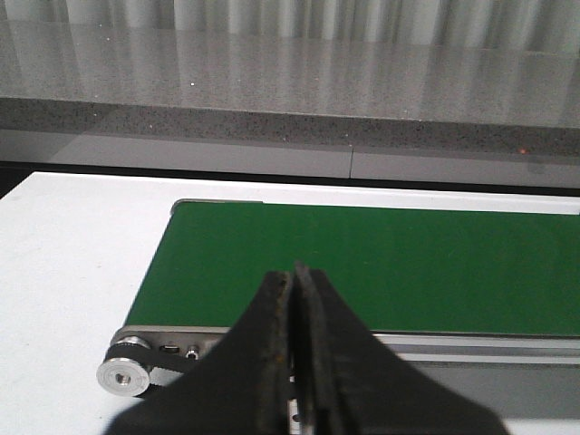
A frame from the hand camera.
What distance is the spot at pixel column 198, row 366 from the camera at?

7.2 centimetres

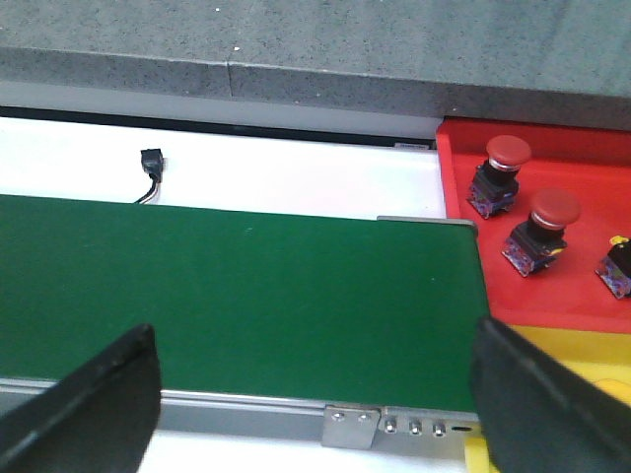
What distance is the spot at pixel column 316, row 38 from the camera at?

51.1 centimetres

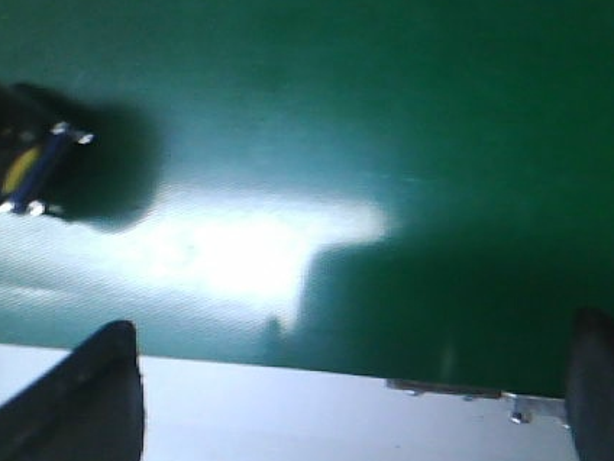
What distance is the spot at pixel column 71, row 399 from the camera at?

9.2 centimetres

